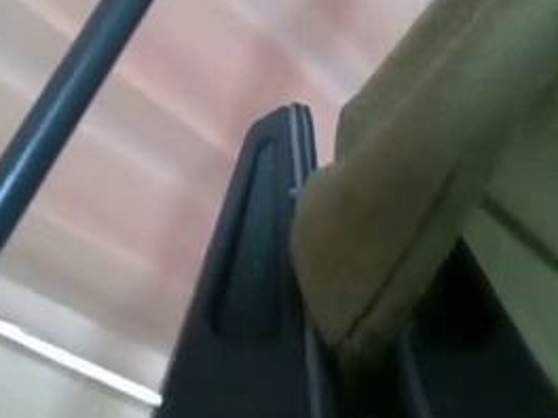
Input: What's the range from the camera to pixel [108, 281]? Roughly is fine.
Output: about 572 millimetres
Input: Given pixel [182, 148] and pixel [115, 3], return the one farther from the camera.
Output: pixel [182, 148]
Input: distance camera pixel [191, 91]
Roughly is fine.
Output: about 596 millimetres
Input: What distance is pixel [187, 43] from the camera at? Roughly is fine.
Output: about 589 millimetres
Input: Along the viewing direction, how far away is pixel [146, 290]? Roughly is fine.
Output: about 596 millimetres
